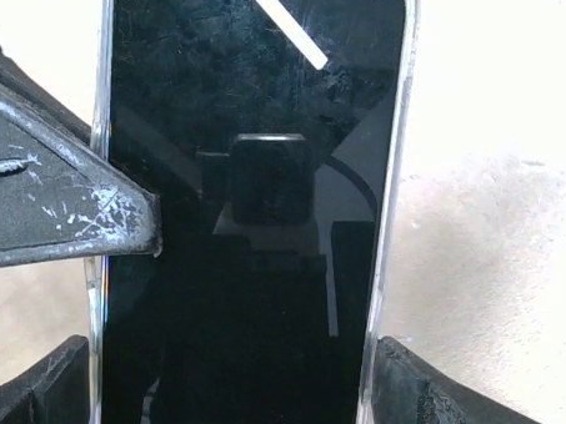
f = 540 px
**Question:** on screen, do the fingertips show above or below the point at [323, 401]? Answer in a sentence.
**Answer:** The fingertips appear above the point at [323, 401] in the picture.

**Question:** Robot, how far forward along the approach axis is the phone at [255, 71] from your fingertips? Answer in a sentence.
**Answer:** Moving straight along its axis, the tool tip reaches the level of the phone at [255, 71] after 1.7 inches.

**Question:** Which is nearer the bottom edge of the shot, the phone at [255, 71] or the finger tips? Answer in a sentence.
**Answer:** The finger tips are closer to the bottom edge than the phone at [255, 71].

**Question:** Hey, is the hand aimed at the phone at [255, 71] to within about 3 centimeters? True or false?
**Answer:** False

